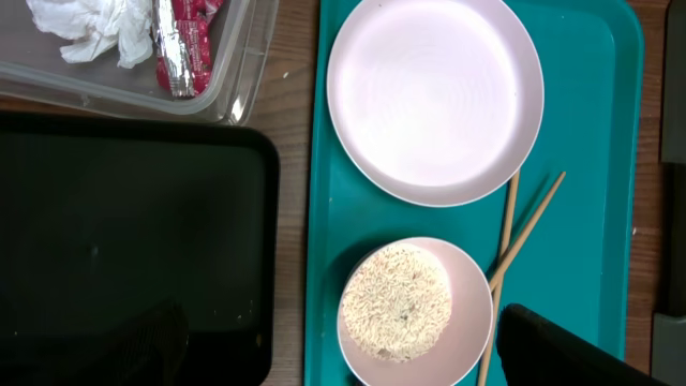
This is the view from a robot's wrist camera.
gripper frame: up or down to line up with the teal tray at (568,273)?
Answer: down
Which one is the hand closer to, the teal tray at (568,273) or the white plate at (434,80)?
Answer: white plate
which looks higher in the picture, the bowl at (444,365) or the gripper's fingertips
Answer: the gripper's fingertips
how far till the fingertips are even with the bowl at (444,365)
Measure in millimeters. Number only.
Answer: 114
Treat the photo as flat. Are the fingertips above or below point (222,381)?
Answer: above
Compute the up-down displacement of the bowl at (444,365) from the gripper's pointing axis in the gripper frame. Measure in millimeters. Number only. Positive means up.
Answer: -167
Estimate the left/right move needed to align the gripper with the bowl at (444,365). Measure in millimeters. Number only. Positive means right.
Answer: 79
